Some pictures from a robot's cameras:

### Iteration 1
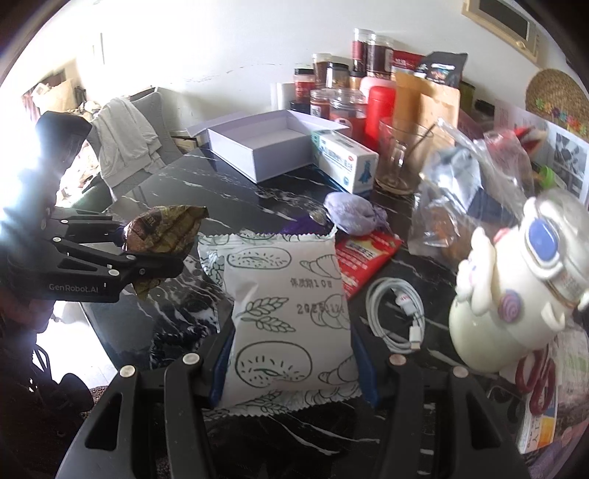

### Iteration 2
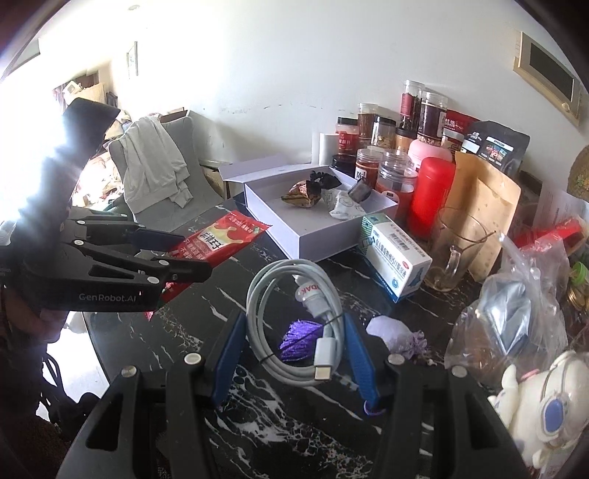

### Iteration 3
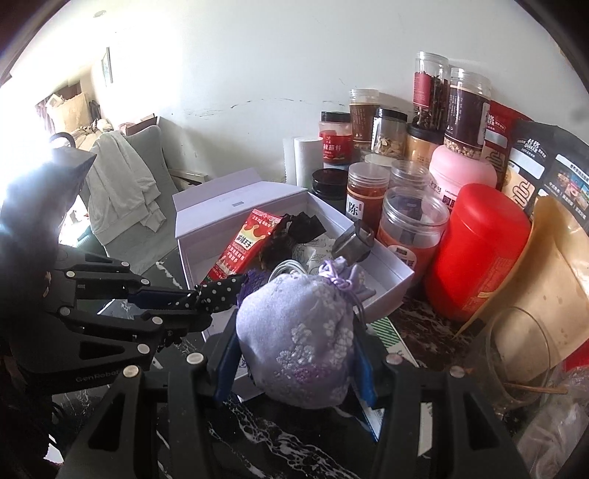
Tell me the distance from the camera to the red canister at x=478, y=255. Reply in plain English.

The camera depth at the red canister at x=478, y=255 is 0.169 m.

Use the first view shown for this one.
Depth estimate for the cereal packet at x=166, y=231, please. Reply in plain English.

The cereal packet at x=166, y=231 has a depth from the camera of 0.175 m.

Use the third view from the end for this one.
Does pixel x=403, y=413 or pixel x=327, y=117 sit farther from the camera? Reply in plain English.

Comparing pixel x=403, y=413 with pixel x=327, y=117, the object at greater depth is pixel x=327, y=117.

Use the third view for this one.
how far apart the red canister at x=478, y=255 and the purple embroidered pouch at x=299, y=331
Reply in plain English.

The red canister at x=478, y=255 and the purple embroidered pouch at x=299, y=331 sit about 0.201 m from each other.

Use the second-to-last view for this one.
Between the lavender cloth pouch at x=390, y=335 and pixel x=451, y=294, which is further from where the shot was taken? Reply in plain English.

Ranking pixel x=451, y=294 and the lavender cloth pouch at x=390, y=335 by depth, the farther comes out as pixel x=451, y=294.

